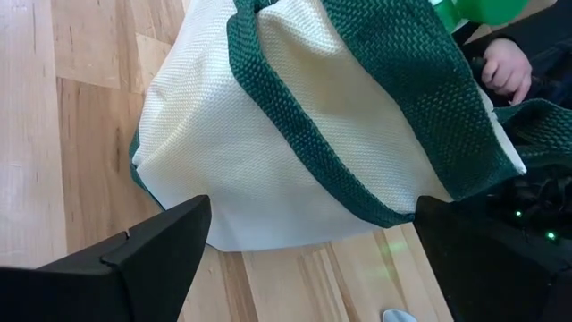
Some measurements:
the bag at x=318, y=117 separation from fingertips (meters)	0.04
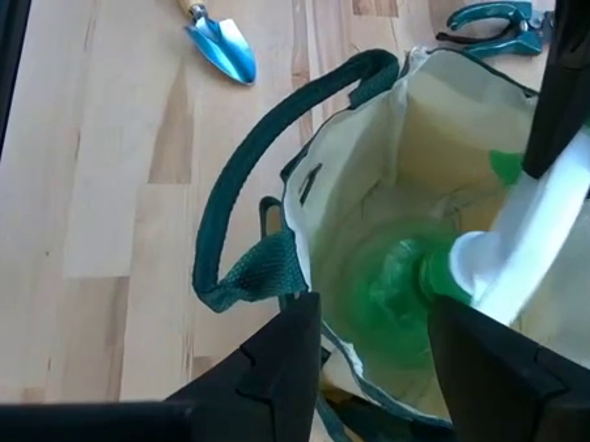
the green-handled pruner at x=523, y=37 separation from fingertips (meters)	0.40
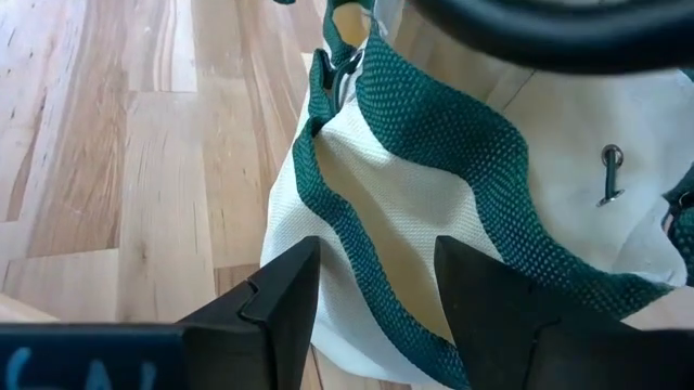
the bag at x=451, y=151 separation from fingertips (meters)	0.04
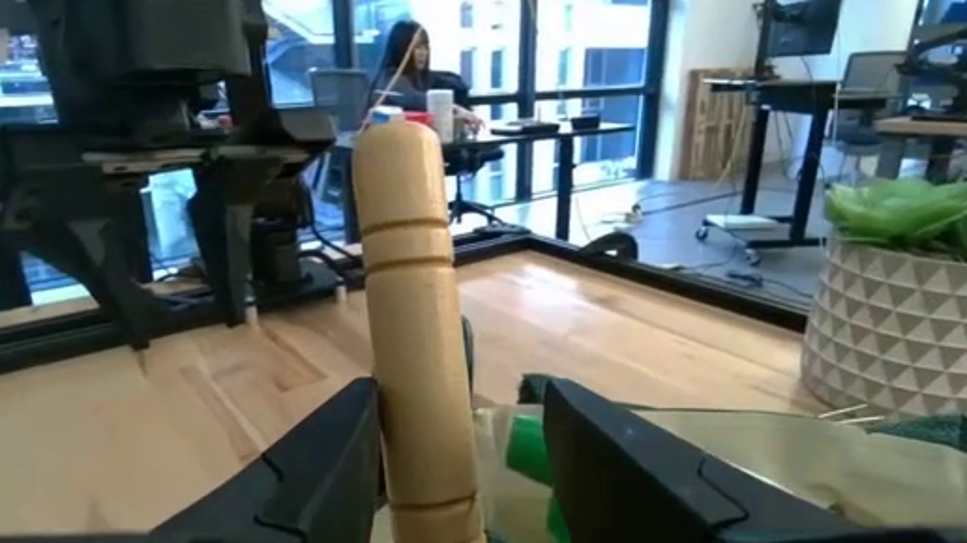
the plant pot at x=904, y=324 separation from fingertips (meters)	0.43
